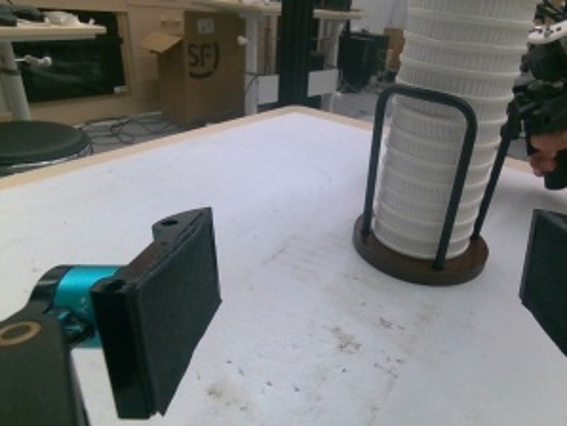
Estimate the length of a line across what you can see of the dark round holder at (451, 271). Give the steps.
Real size ≈ 12.7 cm
Edges: (413, 282), (448, 95)
Apparent size = √((448 − 413)² + (282 − 95)²) = 190 px
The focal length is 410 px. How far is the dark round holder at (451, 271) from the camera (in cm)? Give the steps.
Depth = focal length × real size ÷ apparent size = 410 × 12.7 ÷ 190 = 27.4 cm
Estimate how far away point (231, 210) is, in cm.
36.4
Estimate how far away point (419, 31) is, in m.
0.249
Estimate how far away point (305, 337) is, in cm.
23.7
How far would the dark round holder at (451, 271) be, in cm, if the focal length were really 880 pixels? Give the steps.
Depth = focal length × real size ÷ apparent size = 880 × 12.7 ÷ 190 = 58.8 cm
